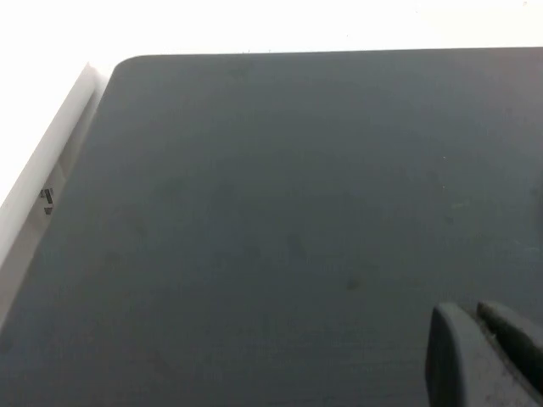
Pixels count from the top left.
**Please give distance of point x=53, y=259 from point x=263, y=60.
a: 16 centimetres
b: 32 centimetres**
b

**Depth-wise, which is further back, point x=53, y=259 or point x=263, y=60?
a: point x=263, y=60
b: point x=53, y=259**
a

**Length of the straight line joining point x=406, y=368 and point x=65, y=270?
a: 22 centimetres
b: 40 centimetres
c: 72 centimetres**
a

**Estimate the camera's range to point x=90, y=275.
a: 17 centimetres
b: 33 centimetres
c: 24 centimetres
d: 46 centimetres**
b

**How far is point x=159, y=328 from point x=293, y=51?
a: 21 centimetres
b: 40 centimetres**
b

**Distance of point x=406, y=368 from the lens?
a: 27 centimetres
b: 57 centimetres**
a

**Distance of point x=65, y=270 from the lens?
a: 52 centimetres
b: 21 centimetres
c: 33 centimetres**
c

